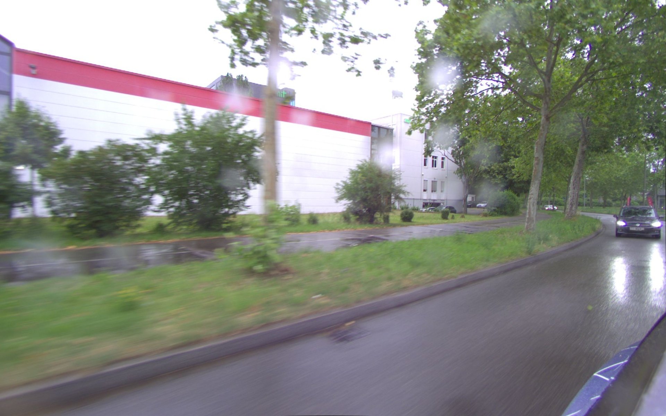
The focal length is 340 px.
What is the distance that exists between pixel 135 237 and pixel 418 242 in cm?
891

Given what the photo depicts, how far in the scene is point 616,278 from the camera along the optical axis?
7.28m

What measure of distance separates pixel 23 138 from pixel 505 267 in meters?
19.4

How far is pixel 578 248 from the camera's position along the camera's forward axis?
12644 mm

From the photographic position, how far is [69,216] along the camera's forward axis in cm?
977

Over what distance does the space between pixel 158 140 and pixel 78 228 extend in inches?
137

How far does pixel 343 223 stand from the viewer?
16824 millimetres

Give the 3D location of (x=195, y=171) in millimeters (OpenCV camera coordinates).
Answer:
(-4537, -1066, 11777)

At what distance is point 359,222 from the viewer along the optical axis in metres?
18.5

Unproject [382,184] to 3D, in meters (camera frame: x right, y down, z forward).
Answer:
(2.92, -1.03, 18.58)

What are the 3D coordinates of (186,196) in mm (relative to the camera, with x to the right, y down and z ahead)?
(-5110, -273, 12360)

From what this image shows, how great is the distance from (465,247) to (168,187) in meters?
9.65

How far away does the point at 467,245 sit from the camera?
1052 centimetres

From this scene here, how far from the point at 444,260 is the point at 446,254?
4.50 ft

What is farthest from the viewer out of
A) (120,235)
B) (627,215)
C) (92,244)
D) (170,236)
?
(627,215)

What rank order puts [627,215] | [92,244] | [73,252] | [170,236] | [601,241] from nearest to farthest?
[73,252], [92,244], [170,236], [601,241], [627,215]

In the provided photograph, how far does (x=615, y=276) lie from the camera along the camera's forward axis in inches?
293

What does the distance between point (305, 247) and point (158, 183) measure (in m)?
6.55

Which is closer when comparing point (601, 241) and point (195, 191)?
point (195, 191)

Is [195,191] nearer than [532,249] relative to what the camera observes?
No

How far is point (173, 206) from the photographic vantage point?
13215mm

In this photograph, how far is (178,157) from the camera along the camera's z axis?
1163cm

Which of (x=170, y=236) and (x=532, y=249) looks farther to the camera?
(x=170, y=236)
